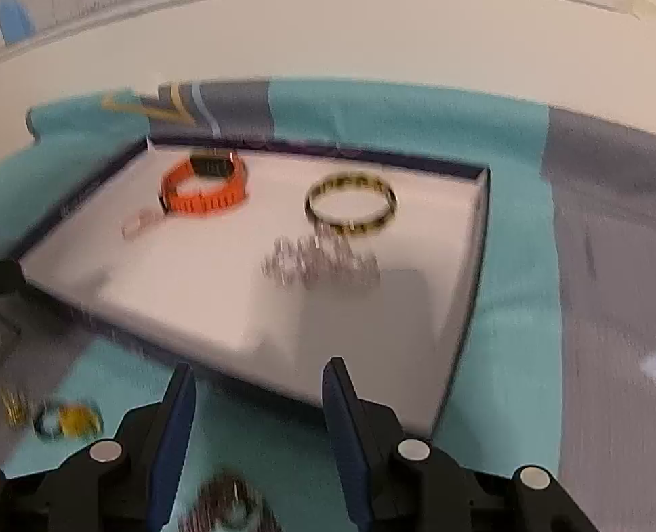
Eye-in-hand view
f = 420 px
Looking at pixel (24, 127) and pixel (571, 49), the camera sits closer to pixel (571, 49).
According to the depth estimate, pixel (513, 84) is 30.0 centimetres from the camera.
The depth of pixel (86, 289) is 24.5 centimetres.
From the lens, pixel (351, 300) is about 22.2 centimetres away.
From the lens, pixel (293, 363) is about 19.7 centimetres away.
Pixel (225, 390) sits 18.0 centimetres from the camera.
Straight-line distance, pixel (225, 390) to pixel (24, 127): 69.4 centimetres.
